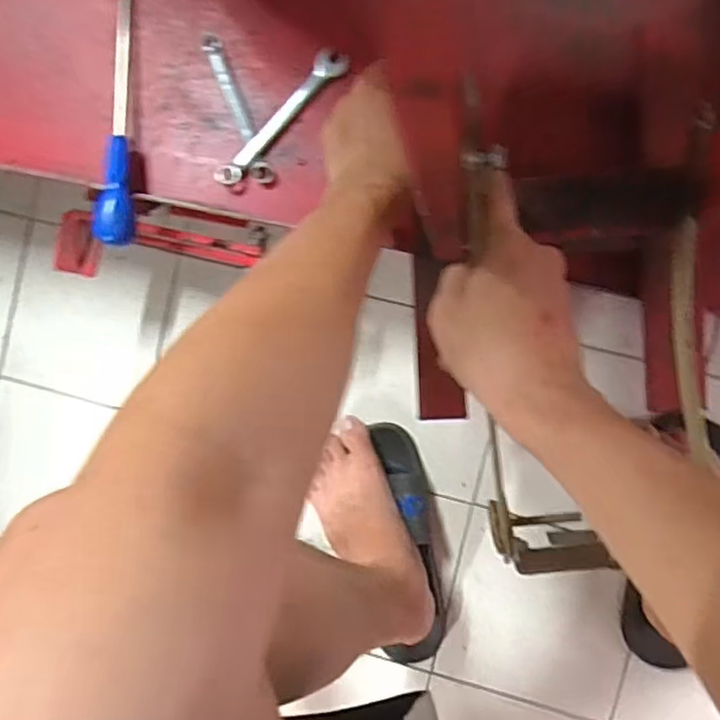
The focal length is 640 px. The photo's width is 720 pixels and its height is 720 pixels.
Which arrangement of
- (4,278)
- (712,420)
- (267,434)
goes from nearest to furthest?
(267,434)
(712,420)
(4,278)

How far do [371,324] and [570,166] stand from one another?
0.941 feet

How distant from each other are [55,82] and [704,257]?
584 millimetres

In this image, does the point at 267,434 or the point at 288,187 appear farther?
the point at 288,187

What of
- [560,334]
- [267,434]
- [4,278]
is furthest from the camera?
[4,278]

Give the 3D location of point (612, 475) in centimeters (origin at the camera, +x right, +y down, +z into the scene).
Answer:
(10.2, 4.7, 25.8)

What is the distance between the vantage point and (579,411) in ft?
0.900

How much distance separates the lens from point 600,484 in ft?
0.864

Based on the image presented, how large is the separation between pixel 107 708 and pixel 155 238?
486mm

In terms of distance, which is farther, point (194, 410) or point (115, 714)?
point (194, 410)

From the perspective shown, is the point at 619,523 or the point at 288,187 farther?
the point at 288,187

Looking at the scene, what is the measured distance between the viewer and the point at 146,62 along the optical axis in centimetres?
54.9

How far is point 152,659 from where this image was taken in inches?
6.43

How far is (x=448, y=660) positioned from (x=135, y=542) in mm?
632

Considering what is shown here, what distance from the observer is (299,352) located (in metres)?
0.272

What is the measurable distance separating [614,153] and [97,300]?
59.2 centimetres

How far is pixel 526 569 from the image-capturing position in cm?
40.2

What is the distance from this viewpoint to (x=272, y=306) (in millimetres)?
269

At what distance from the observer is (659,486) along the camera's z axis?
242 mm

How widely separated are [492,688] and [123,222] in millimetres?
623

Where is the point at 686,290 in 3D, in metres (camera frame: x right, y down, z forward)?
(0.207, -0.044, 0.403)

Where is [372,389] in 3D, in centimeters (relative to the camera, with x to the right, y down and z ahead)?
(1.4, 3.4, 71.7)

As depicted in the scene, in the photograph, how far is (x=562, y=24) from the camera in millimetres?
507
